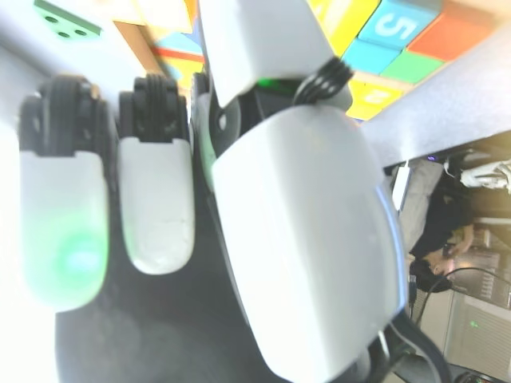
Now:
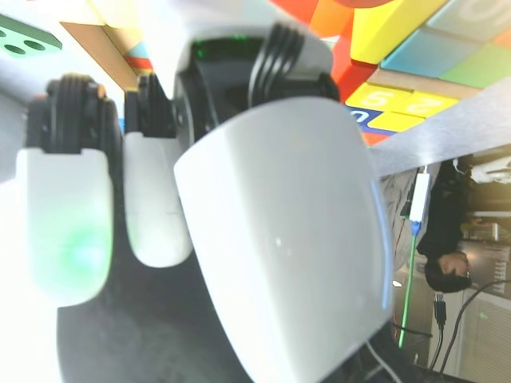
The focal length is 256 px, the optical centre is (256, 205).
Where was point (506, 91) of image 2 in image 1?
[454, 91]
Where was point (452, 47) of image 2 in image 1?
[381, 52]
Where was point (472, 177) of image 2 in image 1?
[461, 181]
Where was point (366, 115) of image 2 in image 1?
hidden
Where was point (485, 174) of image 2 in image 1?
[474, 178]
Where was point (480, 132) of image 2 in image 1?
[444, 127]
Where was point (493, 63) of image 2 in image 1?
[413, 65]
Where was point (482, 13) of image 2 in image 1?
[392, 31]
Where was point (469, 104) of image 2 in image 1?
[427, 101]
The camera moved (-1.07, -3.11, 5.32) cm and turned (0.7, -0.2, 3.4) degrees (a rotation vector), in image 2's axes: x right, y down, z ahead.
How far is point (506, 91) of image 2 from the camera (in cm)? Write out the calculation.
In image 1: (454, 91)
Lens distortion: too large to triangulate
Depth ≈ 19.2 cm
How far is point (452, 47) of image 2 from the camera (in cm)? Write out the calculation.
In image 1: (381, 52)
Lens distortion: too large to triangulate
Depth ≈ 10.2 cm
